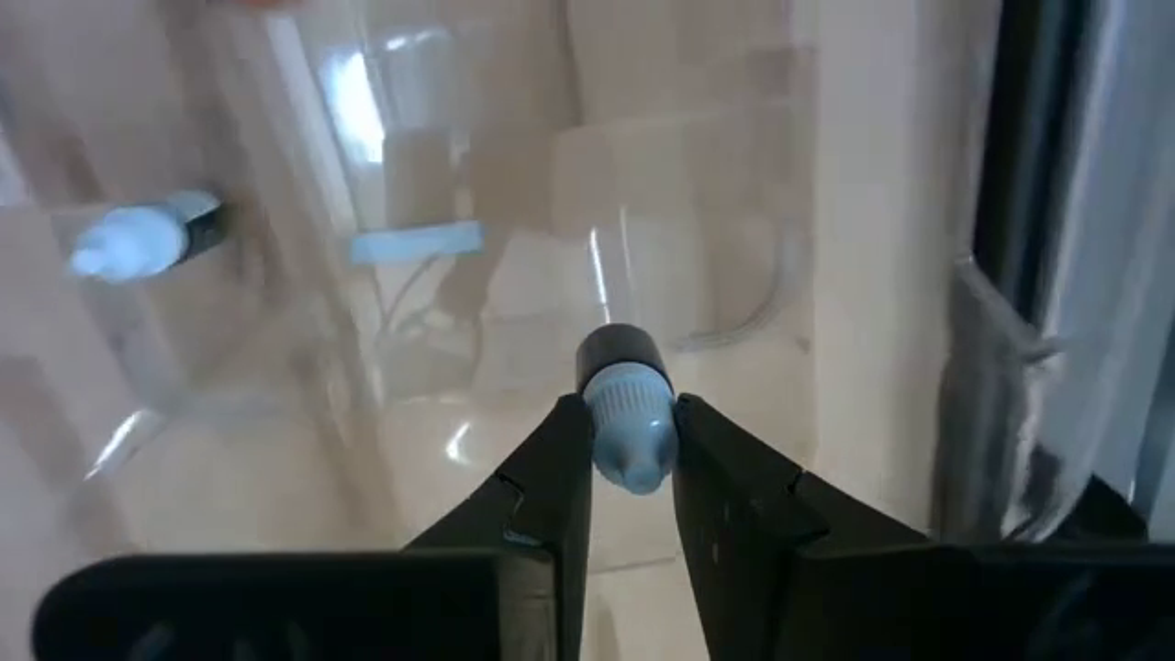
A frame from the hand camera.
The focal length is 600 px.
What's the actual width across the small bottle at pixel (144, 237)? 1.7 cm wide.
